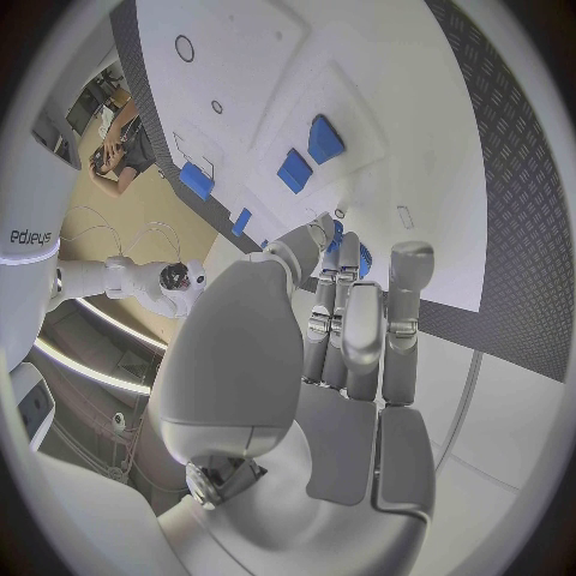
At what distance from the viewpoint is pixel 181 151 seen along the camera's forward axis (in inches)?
6.66

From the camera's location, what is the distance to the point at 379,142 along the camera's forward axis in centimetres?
7.1

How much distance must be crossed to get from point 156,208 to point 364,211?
2.03m

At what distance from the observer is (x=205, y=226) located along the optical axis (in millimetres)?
1580

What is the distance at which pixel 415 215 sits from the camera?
0.318 feet

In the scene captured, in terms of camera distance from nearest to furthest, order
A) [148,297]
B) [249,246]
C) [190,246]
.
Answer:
[148,297]
[249,246]
[190,246]

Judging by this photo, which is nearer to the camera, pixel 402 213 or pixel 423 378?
pixel 402 213

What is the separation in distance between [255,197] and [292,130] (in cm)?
13.0

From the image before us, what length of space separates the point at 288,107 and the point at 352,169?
54 millimetres

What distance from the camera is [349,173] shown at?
0.11 m

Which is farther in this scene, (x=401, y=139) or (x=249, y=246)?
(x=249, y=246)

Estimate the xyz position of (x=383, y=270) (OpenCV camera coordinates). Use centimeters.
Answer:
(11.3, -1.8, 18.1)

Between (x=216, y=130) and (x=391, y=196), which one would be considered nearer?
(x=391, y=196)

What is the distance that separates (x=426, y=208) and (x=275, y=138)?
120 millimetres

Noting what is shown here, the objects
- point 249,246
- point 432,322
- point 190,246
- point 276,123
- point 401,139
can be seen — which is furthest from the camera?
point 190,246

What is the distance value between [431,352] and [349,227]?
0.88 m

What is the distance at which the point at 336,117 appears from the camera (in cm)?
7.1

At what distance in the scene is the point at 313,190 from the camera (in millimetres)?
133

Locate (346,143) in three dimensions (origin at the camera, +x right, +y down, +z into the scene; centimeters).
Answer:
(3.4, -7.2, 8.2)

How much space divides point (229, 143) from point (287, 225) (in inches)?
4.63

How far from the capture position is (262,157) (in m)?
0.14

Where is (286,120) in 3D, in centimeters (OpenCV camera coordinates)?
(-0.3, -9.3, 9.0)

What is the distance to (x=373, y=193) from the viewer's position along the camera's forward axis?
4.25 inches
